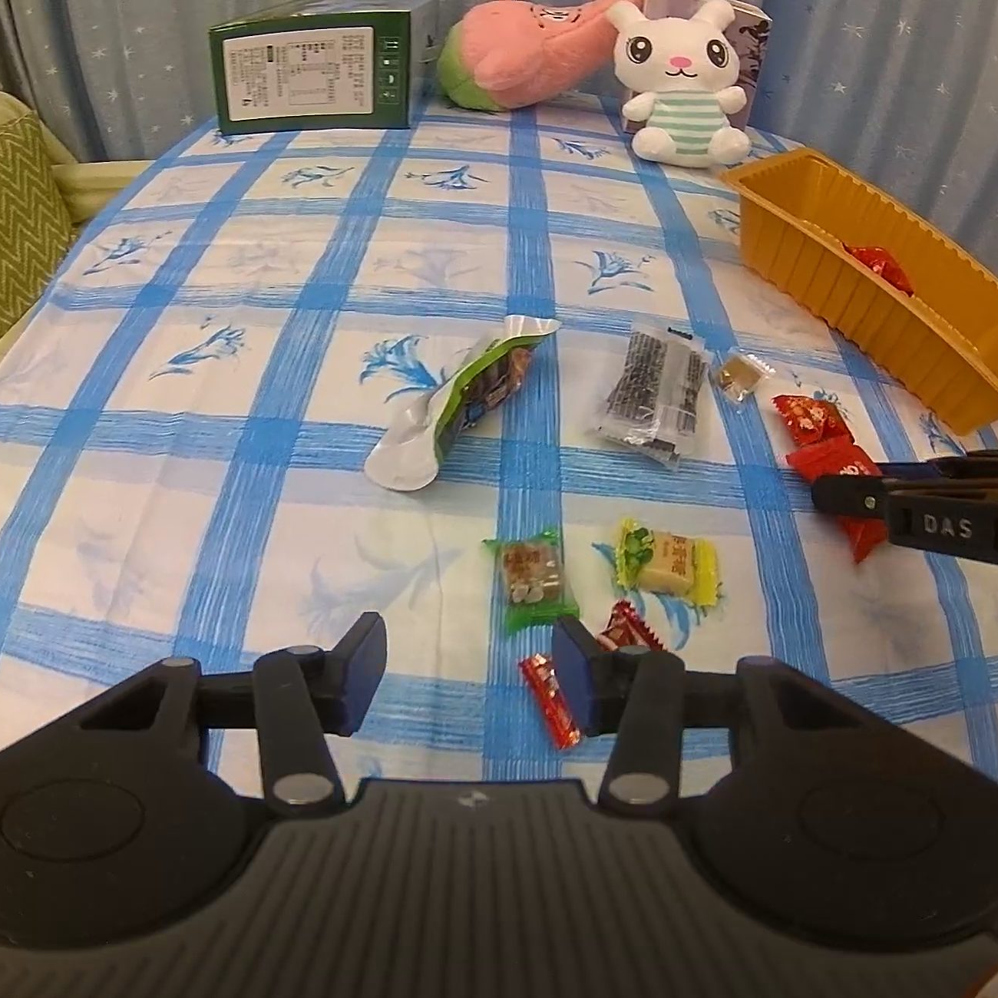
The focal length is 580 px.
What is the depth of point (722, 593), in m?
0.22
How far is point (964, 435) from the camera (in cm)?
29.0
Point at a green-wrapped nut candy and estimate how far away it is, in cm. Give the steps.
Location: (532, 576)
Edges: (524, 540), (543, 625)
Apparent span = √((543 − 524)² + (625 − 540)²) = 87 px
Real span ≈ 3.3 cm
Distance from the camera = focal length × real span / apparent span = 580 × 3.3 / 87 = 22.0 cm
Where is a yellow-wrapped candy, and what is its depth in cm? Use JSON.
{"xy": [671, 564], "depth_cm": 21.7}
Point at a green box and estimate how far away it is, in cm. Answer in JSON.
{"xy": [309, 74], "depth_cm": 43.3}
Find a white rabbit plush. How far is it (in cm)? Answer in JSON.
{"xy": [685, 84], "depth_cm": 41.1}
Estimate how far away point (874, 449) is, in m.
0.28
